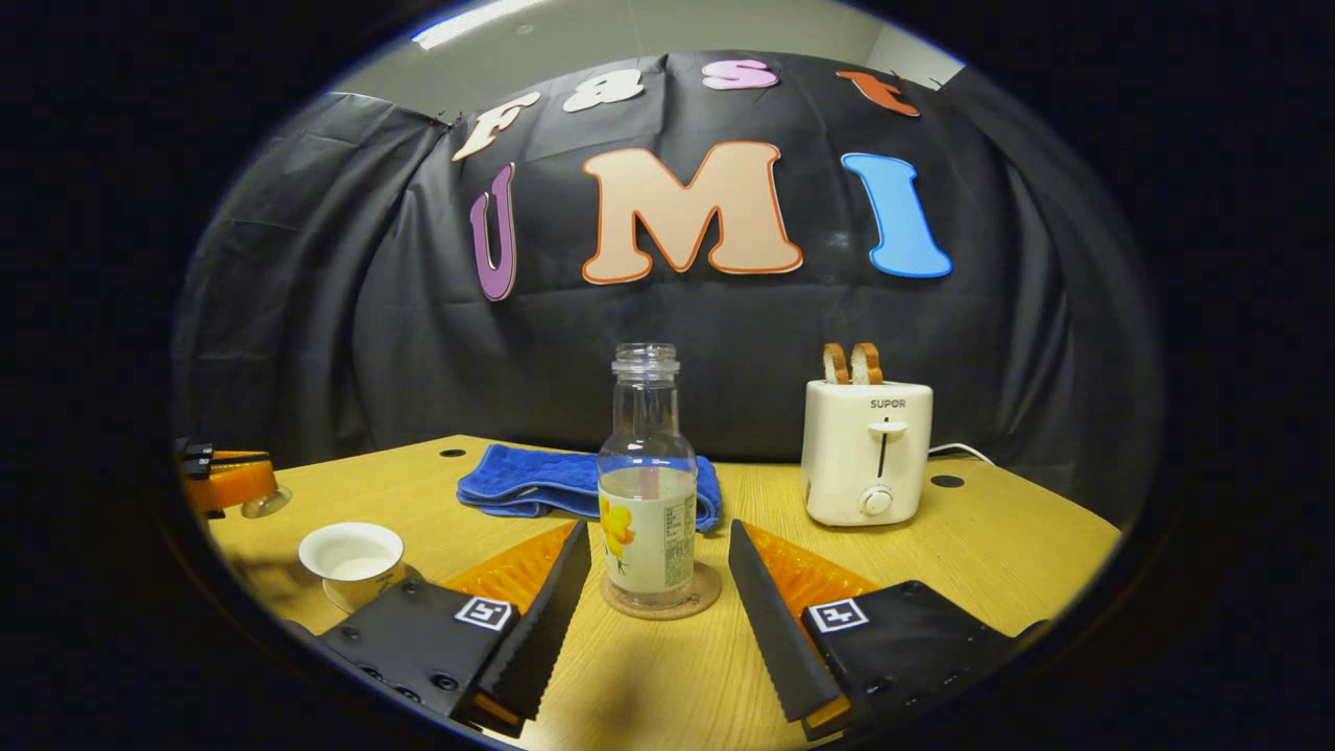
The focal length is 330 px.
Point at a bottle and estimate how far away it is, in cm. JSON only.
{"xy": [647, 457], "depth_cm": 17.3}
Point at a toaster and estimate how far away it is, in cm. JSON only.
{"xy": [869, 418], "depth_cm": 26.3}
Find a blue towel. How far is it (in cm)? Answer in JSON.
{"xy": [522, 483], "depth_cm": 33.4}
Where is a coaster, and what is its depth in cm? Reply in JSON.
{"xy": [706, 582], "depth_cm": 21.9}
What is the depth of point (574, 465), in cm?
42.7
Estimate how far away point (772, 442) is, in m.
0.525
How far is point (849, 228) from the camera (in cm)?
43.8
